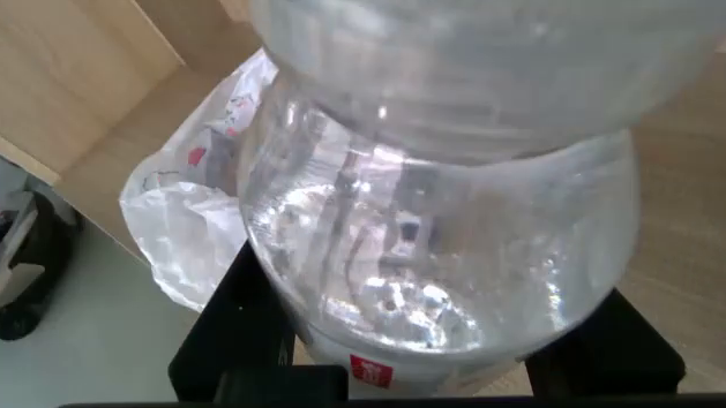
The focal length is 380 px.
Input: How far does the point at (54, 279) lie from the point of view of this shot?
Output: It's 57.9 inches away.
Input: Which one is deeper in the image, the point at (70, 252) or the point at (133, 88)?
Output: I'd go with the point at (70, 252).
Input: Distance to the point at (85, 120) exceeds distance to the point at (169, 158) by how much?
Output: Around 8.1 inches deeper.
Input: What's the depth to the point at (146, 233)?
Output: Its depth is about 15.2 inches.
